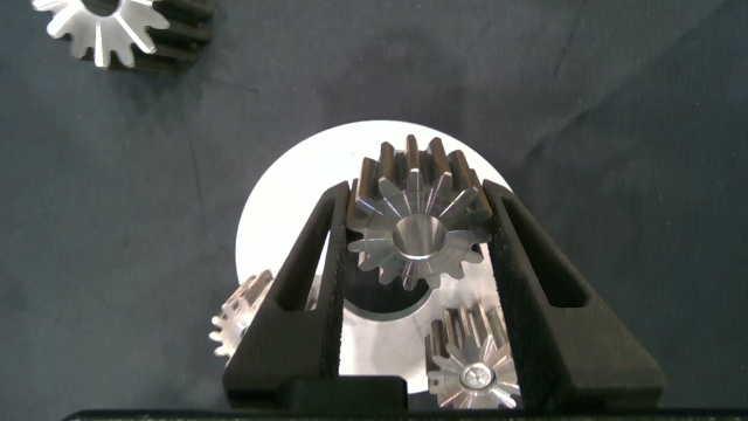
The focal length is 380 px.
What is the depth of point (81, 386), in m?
0.220
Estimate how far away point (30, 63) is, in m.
0.169
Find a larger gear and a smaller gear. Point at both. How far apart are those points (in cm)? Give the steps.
Larger gear: pixel (418, 212), depth ~ 10.5 cm
Smaller gear: pixel (471, 370), depth ~ 15.2 cm
Offset across the image ~ 6.9 cm
Depth offset = 15.2 - 10.5 = 4.7 cm
Distance = sqrt(offset across the image**2 + depth offset**2) = sqrt(6.9**2 + 4.7**2) = 8.3 cm
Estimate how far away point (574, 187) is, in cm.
16.4
